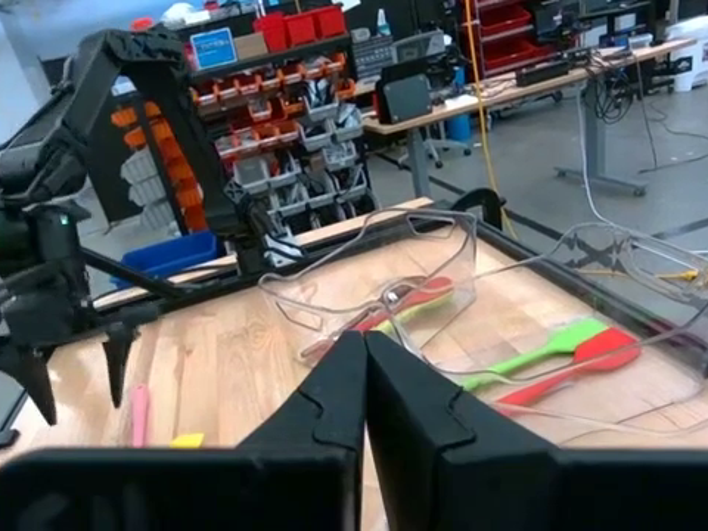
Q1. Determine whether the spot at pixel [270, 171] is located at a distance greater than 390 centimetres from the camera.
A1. No.

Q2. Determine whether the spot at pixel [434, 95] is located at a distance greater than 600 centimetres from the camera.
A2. No.

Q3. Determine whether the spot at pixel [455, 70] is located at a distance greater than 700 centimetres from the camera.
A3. No.

